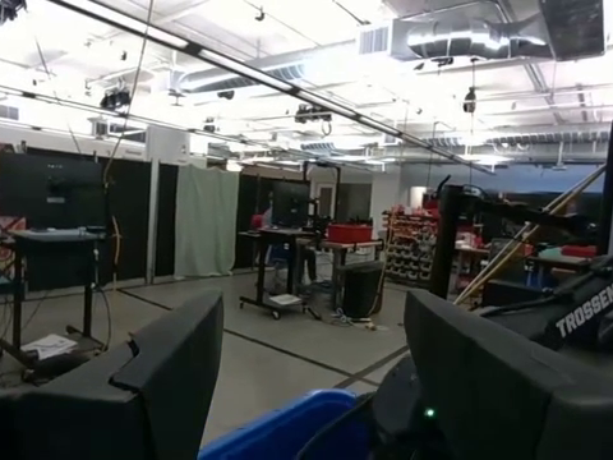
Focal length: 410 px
How far away from the viewer does the spot at pixel (68,183) sit? Give it in centimetres. 273cm
How far back from the lens is the spot at pixel (584,228)? Give it in centimetres. 106cm
how much further back is the spot at pixel (399,348) compared to the spot at pixel (540,373)
Give it in centimetres. 335cm
farther from camera: the spot at pixel (310,63) or the spot at pixel (568,257)? the spot at pixel (310,63)
What is the distance between the spot at pixel (399,348) and the spot at pixel (68,183), measured point to point? Give it in centimetres. 279cm
From the camera's point of view, is the spot at pixel (60,304) more than 500cm away? (yes/no) no
Roughly how far is the spot at pixel (540,373) from the spot at pixel (584,228) in the actual scene? Give it in centimetres. 119cm
